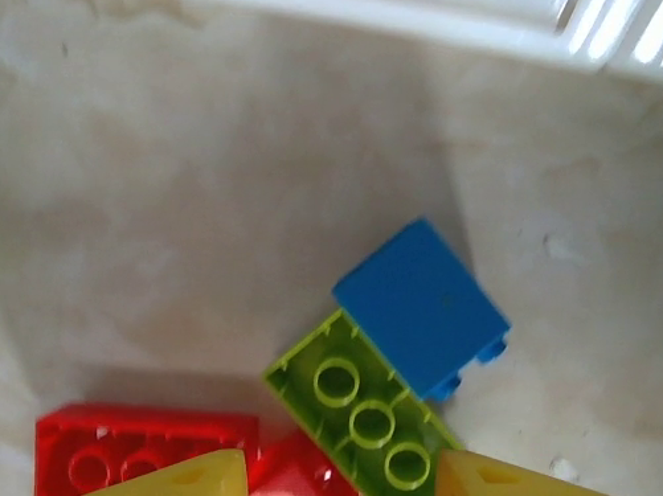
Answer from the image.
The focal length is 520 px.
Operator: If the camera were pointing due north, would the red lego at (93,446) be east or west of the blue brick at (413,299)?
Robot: west
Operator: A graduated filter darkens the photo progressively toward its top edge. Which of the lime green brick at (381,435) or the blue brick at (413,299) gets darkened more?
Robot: the blue brick
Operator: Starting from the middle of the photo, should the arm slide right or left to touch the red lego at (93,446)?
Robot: left
